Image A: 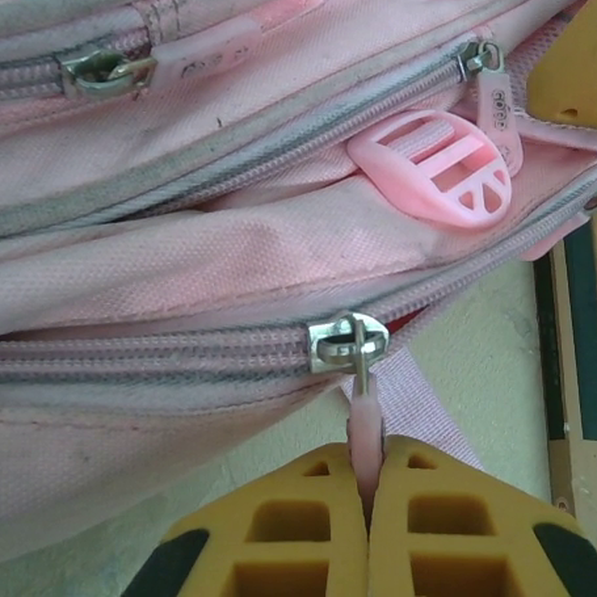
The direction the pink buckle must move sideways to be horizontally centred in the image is left.
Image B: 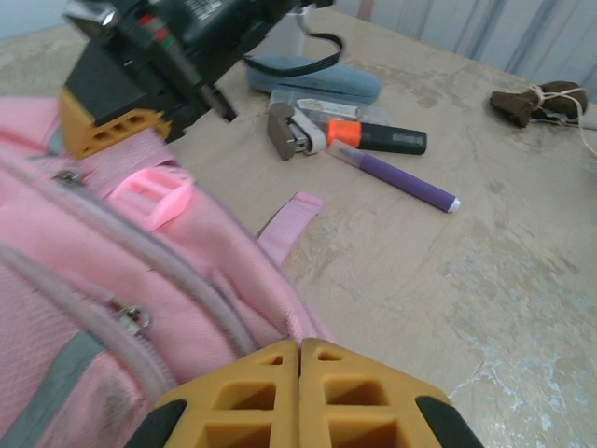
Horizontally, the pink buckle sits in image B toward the left.
